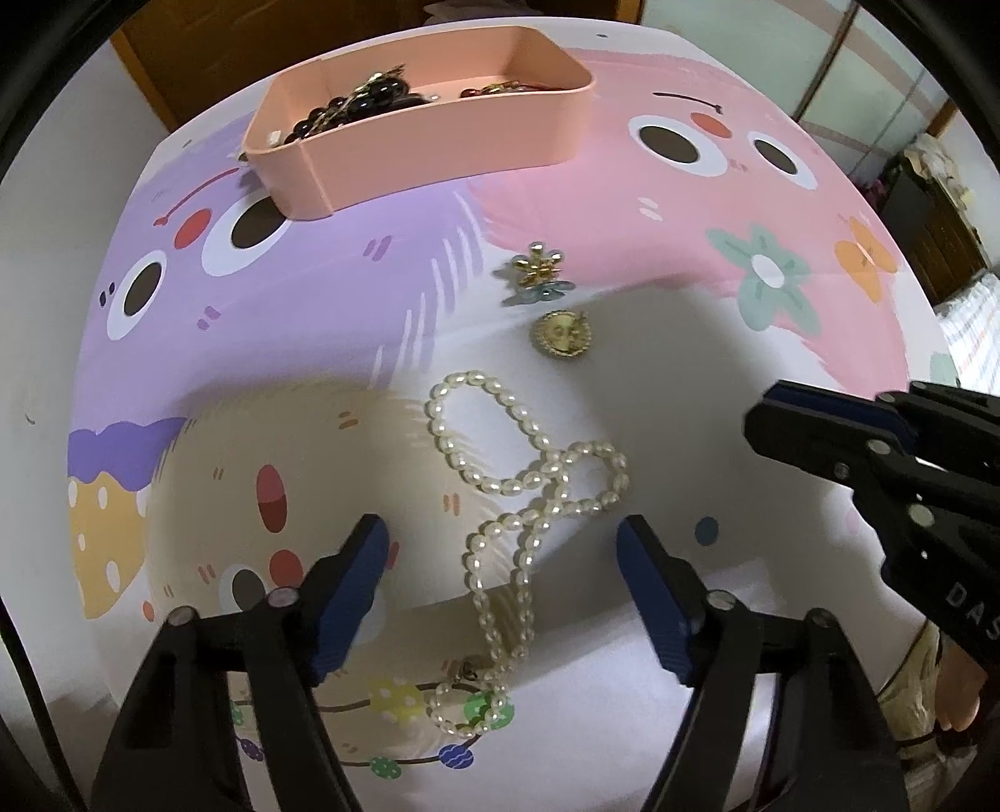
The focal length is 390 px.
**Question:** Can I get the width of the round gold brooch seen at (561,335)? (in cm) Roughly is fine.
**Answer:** 2 cm.

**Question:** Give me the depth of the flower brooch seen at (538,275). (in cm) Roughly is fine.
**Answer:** 13 cm.

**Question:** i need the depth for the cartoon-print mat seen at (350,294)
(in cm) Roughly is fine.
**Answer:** 15 cm.

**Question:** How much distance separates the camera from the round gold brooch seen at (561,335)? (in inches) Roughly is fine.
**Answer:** 5 in.

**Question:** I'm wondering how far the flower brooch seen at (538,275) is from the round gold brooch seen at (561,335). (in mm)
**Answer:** 24 mm.

